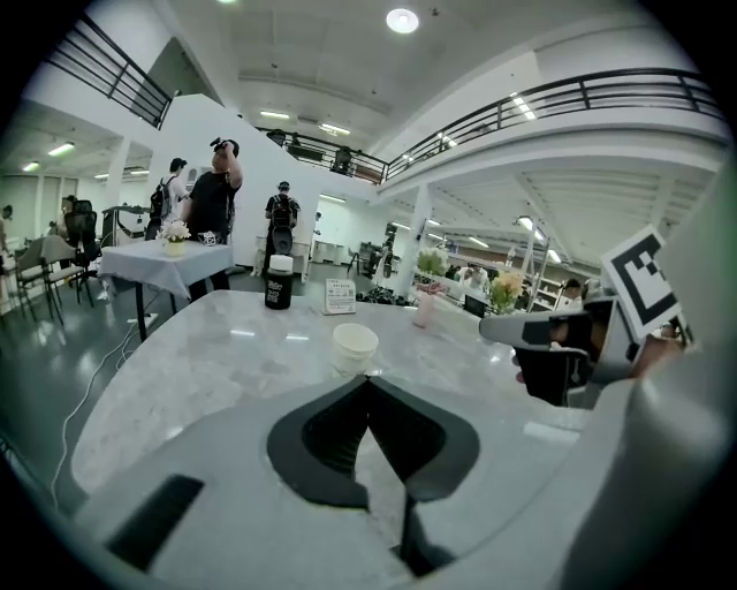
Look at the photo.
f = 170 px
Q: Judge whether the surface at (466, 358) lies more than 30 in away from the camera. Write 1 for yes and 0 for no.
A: 0
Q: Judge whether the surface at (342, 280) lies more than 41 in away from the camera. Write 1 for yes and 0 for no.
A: 0
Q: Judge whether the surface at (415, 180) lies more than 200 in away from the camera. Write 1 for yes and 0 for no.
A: 0
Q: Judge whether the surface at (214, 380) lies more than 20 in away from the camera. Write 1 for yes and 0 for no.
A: 0
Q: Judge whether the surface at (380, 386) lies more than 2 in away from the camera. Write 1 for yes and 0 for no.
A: 1
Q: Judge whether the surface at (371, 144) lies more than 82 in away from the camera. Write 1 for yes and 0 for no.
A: 1
